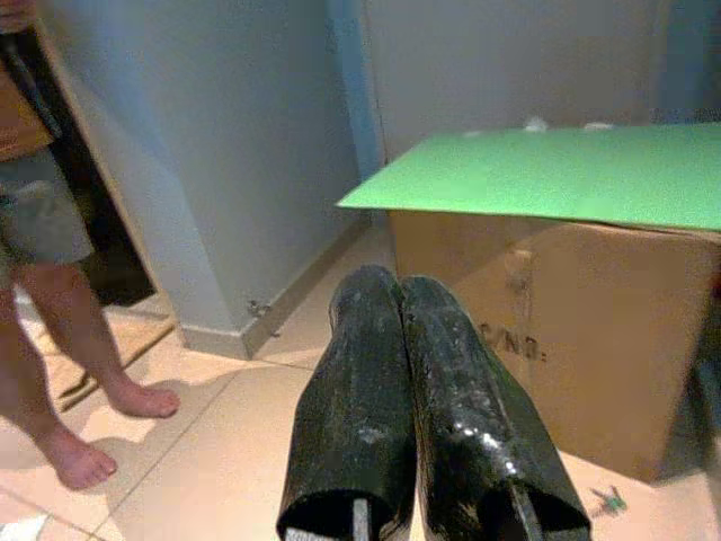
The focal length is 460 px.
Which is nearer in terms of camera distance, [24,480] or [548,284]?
[548,284]

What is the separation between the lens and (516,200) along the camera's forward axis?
2.352 ft

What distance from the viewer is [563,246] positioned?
64.7 cm

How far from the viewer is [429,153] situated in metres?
0.994

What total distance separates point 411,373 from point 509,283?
701 mm

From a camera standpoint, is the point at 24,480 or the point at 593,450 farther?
the point at 24,480

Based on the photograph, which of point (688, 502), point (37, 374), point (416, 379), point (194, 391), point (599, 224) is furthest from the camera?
point (194, 391)

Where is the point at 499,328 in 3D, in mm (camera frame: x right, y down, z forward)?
(242, 104, 796)

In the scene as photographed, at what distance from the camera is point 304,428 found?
60 millimetres

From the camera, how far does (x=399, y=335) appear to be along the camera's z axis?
75 millimetres

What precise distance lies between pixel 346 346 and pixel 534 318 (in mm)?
734

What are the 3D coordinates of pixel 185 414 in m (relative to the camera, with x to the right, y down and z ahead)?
(-0.447, 0.365, 1.142)

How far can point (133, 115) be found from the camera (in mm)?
967

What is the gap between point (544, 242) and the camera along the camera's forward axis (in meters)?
0.662

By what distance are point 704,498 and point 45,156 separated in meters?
1.372

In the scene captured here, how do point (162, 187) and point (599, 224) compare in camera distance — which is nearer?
point (599, 224)

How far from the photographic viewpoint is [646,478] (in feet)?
2.623

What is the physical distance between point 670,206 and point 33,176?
1.098 m

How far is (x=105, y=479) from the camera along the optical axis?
1010 millimetres

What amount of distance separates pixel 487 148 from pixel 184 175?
0.685 meters

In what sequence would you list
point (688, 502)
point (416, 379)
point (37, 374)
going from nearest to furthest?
point (416, 379)
point (688, 502)
point (37, 374)

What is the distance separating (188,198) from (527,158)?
0.754 m

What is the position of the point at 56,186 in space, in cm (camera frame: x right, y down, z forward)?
(-63.3, -17.3, 93.0)
